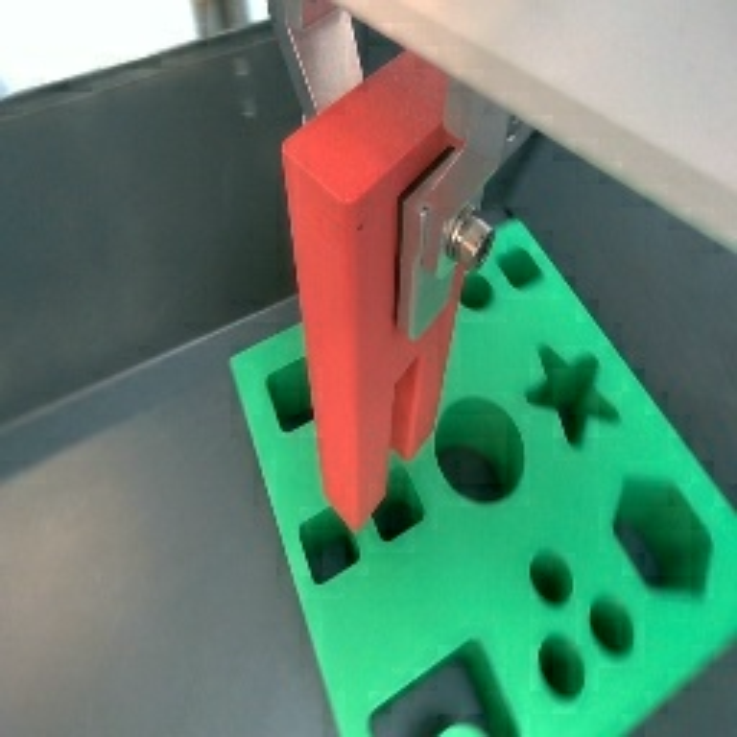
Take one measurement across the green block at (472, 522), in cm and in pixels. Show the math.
True size ≈ 23.1 cm
Edge pixels: (304, 605), (669, 427)
Size in the image = √((669 − 304)² + (605 − 427)²) = 406 px
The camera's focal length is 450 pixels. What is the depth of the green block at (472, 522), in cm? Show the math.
Distance from the camera = focal length × true size ÷ size in the image = 450 × 23.1 ÷ 406 = 25.6 cm
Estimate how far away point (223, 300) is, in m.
0.35
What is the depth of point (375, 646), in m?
0.22
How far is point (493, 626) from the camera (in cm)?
22.5
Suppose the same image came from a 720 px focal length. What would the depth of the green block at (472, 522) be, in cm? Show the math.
Distance from the camera = focal length × true size ÷ size in the image = 720 × 23.1 ÷ 406 = 41.0 cm
